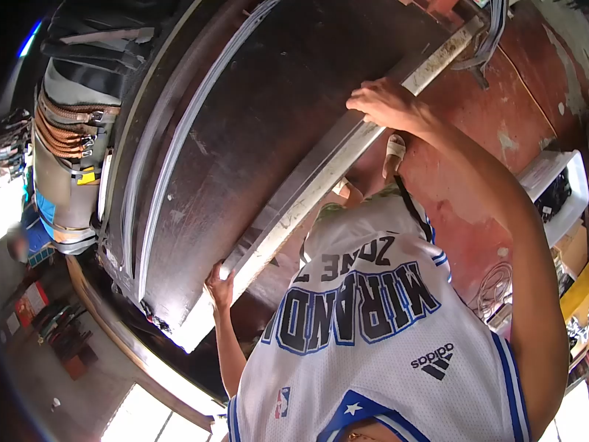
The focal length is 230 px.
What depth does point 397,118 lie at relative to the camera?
27.9 centimetres

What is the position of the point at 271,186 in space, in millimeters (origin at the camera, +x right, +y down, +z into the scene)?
(-55, -81, 538)

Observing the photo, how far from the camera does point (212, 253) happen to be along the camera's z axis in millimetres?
649

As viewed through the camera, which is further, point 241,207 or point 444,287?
point 241,207

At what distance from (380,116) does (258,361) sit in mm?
383

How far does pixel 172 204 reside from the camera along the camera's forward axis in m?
0.631

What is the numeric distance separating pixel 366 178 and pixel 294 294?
1108mm

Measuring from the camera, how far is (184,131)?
0.515 m

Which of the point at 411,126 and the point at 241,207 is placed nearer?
the point at 411,126

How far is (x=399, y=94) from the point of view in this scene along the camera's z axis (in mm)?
267

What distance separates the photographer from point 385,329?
22.8cm

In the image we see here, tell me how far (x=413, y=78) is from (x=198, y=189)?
0.605 meters

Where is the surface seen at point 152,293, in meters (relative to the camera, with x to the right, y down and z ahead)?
(-0.670, 0.327, 0.858)

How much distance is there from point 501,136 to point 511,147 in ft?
0.353

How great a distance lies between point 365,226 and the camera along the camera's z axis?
437 millimetres

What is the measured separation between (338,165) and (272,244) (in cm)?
26.4

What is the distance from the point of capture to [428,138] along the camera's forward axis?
0.266 meters

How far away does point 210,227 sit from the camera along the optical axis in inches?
24.43

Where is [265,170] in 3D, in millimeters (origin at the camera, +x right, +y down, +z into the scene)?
(-71, -120, 526)

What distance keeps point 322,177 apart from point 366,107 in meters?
0.211
